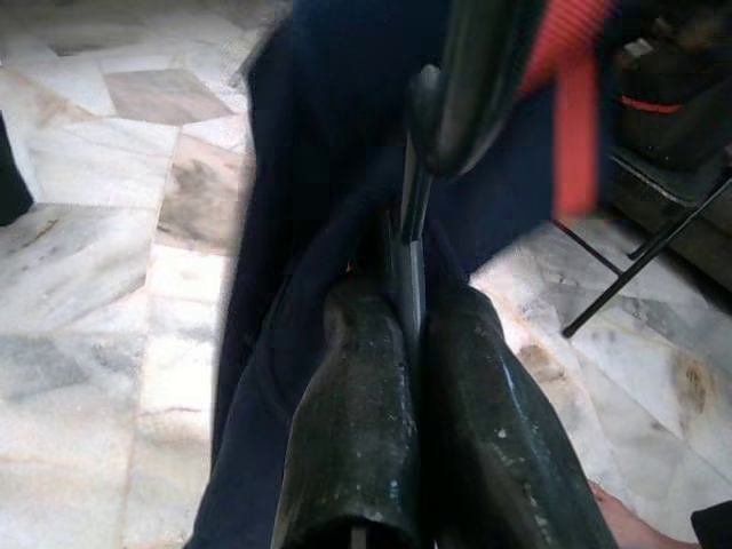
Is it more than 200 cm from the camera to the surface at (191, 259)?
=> no
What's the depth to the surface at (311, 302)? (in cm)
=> about 10 cm
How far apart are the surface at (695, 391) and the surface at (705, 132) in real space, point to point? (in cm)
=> about 63 cm
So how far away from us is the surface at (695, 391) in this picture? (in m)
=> about 1.10 m
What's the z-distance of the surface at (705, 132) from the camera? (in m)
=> about 0.84 m
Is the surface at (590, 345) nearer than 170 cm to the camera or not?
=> yes
